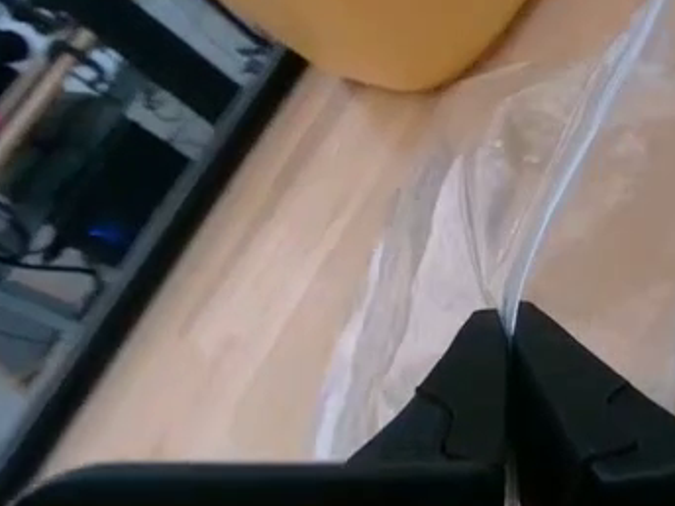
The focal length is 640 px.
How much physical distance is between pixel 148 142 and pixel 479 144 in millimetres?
2395

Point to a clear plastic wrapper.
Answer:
(601, 185)

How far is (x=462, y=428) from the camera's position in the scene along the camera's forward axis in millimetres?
64

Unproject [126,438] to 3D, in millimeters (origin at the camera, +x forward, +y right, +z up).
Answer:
(336, -101, -91)

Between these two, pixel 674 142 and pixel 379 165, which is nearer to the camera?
pixel 674 142

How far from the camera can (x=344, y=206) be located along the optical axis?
299 millimetres

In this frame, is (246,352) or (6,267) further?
(6,267)

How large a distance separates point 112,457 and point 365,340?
166mm

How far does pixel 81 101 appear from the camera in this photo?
241.2 centimetres

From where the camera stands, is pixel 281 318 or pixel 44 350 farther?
pixel 44 350

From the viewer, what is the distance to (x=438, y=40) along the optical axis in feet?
0.860

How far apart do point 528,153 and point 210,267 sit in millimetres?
204

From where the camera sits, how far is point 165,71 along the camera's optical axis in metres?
1.925

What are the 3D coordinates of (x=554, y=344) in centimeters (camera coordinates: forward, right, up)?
(8.5, 3.0, -1.3)

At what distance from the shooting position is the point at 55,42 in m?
2.137

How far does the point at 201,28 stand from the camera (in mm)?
3078

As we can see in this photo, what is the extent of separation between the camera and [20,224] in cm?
244.0

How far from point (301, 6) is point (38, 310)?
110.59 inches
